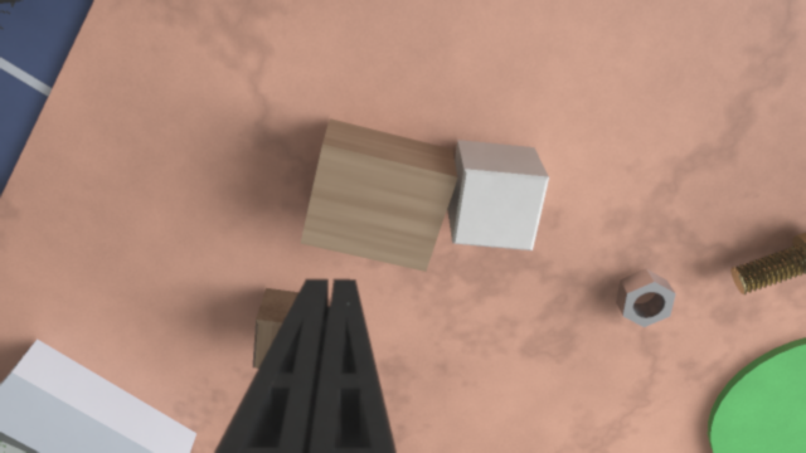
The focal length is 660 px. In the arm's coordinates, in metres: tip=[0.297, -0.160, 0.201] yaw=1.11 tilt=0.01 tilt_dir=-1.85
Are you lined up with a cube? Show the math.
Cube: at (496, 195)
Where the gripper would land: (362, 103)
Error right in the image ≈ 0.046 m
Error up in the image ≈ -0.022 m
Image right, in the arm's axes = (cos(yaw), sin(yaw)) = (cos(1.11), sin(1.11)) = (0.445, 0.896)
Image up, in the arm's axes = (-sin(yaw), cos(yaw)) = (-0.896, 0.445)
Move = error right · image right + error up · image up = 0.046 · (0.445, 0.896) + (-0.022) · (-0.896, 0.445) = (0.040, 0.031) m
New position = tip + move = (0.297, -0.160) + (0.040, 0.031) = (0.337, -0.129) m
Length of the move = √(0.040² + 0.031²) = 0.051 m
Lined up (within 0.02 m)? 0.051 ≥ 0.02, so no
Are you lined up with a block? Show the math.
Block: at (379, 195)
Where the gripper would land: (362, 103)
Error right in the image ≈ 0.007 m
Error up in the image ≈ -0.025 m
Image right, in the arm's axes = (cos(yaw), sin(yaw)) = (cos(1.11), sin(1.11)) = (0.445, 0.896)
Image up, in the arm's axes = (-sin(yaw), cos(yaw)) = (-0.896, 0.445)
Move = error right · image right + error up · image up = 0.007 · (0.445, 0.896) + (-0.025) · (-0.896, 0.445) = (0.026, -0.005) m
New position = tip + move = (0.297, -0.160) + (0.026, -0.005) = (0.323, -0.165) m
Length of the move = √(0.026² + (-0.005)²) = 0.026 m
Lined up (within 0.02 m)? 0.026 ≥ 0.02, so no
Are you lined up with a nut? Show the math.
Nut: at (650, 307)
Where the gripper would land: (362, 103)
Error right in the image ≈ 0.118 m
Error up in the image ≈ -0.083 m
Image right, in the arm's axes = (cos(yaw), sin(yaw)) = (cos(1.11), sin(1.11)) = (0.445, 0.896)
Image up, in the arm's axes = (-sin(yaw), cos(yaw)) = (-0.896, 0.445)
Move = error right · image right + error up · image up = 0.118 · (0.445, 0.896) + (-0.083) · (-0.896, 0.445) = (0.127, 0.069) m
New position = tip + move = (0.297, -0.160) + (0.127, 0.069) = (0.424, -0.091) m
Length of the move = √(0.127² + 0.069²) = 0.145 m
Lined up (within 0.02 m)? 0.145 ≥ 0.02, so no
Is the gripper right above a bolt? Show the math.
Bolt: at (772, 267)
Where the gripper would land: (362, 103)
Error right in the image ≈ 0.158 m
Error up in the image ≈ -0.058 m
Image right, in the arm's axes = (cos(yaw), sin(yaw)) = (cos(1.11), sin(1.11)) = (0.445, 0.896)
Image up, in the arm's axes = (-sin(yaw), cos(yaw)) = (-0.896, 0.445)
Move = error right · image right + error up · image up = 0.158 · (0.445, 0.896) + (-0.058) · (-0.896, 0.445) = (0.122, 0.116) m
New position = tip + move = (0.297, -0.160) + (0.122, 0.116) = (0.419, -0.044) m
Length of the move = √(0.122² + 0.116²) = 0.168 m
Lined up (within 0.02 m)? 0.168 ≥ 0.02, so no
